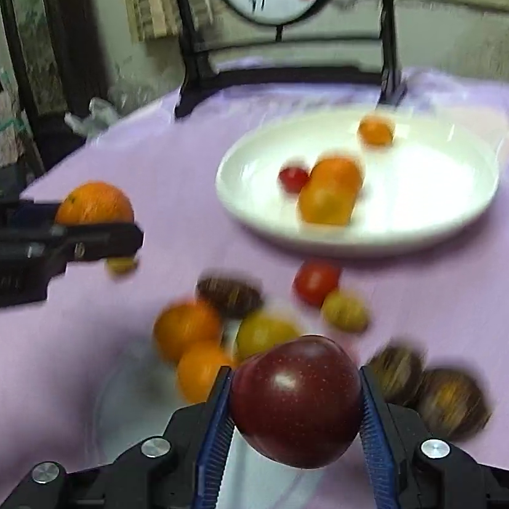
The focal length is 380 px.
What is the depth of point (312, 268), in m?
0.246
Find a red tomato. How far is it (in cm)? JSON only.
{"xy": [317, 279], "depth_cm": 24.1}
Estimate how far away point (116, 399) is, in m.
0.216
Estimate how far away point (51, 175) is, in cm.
48.5
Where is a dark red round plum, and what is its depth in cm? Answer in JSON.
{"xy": [296, 399], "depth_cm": 9.2}
